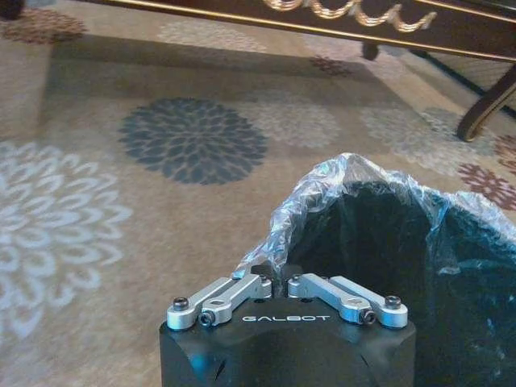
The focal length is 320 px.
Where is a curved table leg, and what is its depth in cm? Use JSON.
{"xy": [489, 104], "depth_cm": 111.0}
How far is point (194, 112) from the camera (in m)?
0.913
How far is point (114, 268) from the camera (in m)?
0.529
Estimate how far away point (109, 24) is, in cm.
119.4
